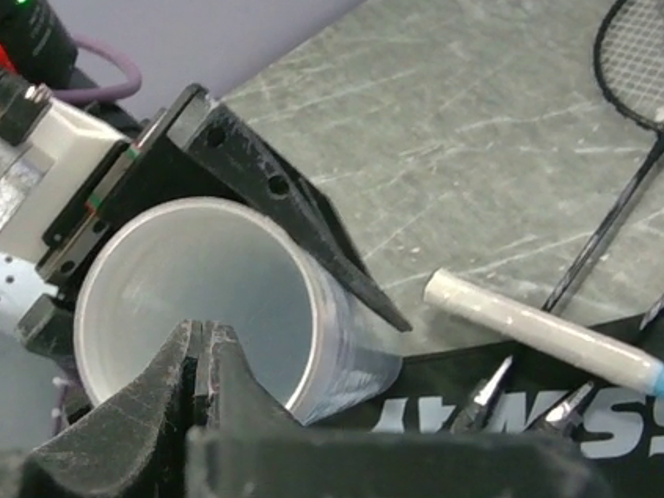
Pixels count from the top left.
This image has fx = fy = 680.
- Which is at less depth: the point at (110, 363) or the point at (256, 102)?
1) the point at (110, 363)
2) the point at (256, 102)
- 1)
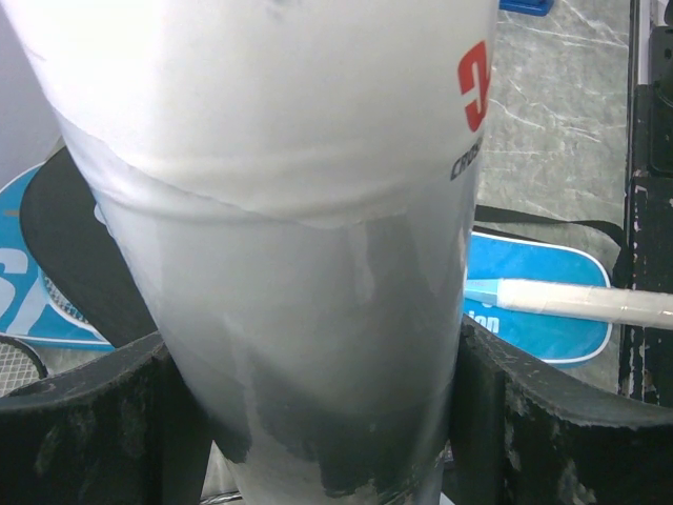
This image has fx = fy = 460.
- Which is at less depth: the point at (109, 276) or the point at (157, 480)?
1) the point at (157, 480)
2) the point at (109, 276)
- 1)
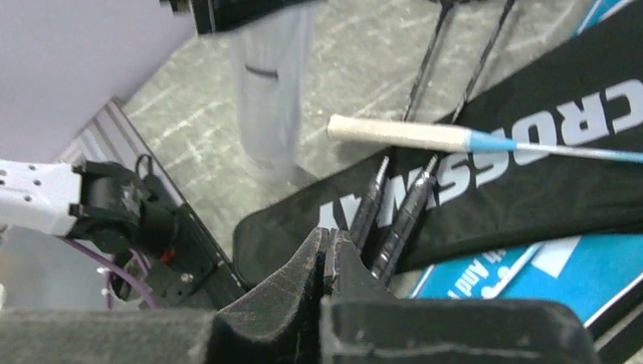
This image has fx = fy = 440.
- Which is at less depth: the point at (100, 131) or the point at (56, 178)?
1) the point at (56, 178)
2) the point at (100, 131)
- 1)
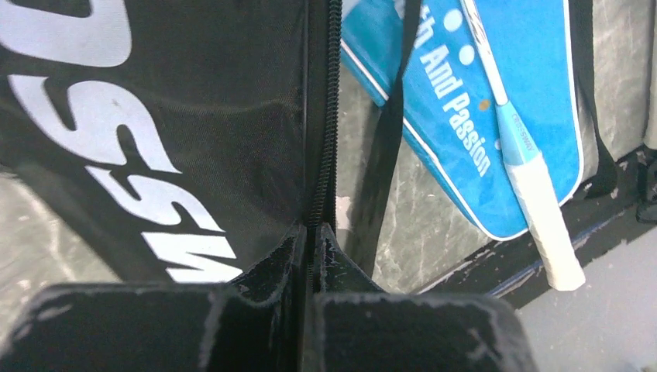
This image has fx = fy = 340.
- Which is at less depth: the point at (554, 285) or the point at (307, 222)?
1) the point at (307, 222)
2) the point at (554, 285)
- 1)
